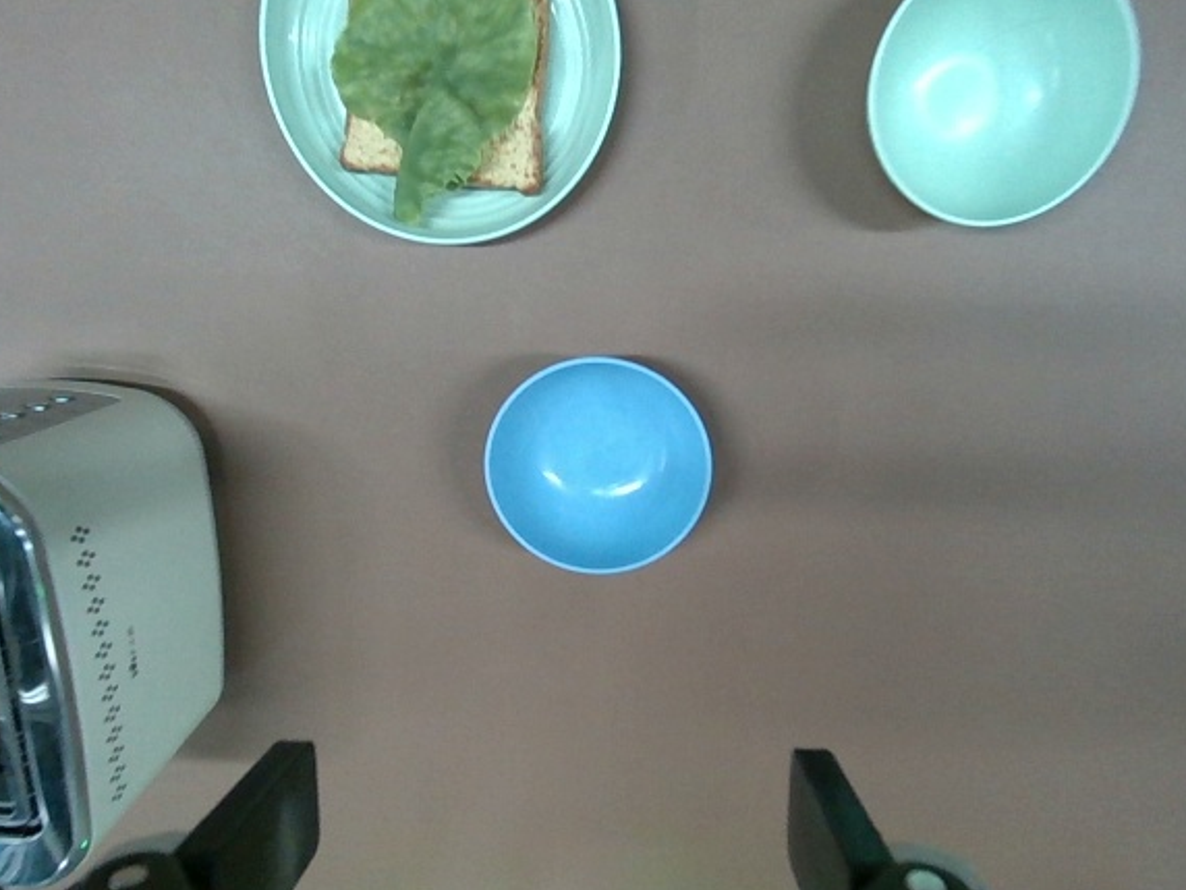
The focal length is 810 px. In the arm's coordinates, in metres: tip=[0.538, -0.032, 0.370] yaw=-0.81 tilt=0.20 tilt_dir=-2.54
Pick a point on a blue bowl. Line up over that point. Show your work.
Blue bowl: at (596, 463)
Where the gripper would land: (605, 426)
Error right in the image ≈ -0.006 m
Error up in the image ≈ -0.024 m
Image right, in the arm's axes = (cos(yaw), sin(yaw)) = (cos(-0.81), sin(-0.81)) = (0.689, -0.724)
Image up, in the arm's axes = (-sin(yaw), cos(yaw)) = (0.724, 0.689)
Move = error right · image right + error up · image up = -0.006 · (0.689, -0.724) + (-0.024) · (0.724, 0.689) = (-0.022, -0.012) m
Goal = tip + move = (0.538, -0.032) + (-0.022, -0.012) = (0.516, -0.044) m
Distance to move = √((-0.022)² + (-0.012)²) = 0.025 m
Lined up already (within 0.02 m)? 0.025 ≥ 0.02, so no
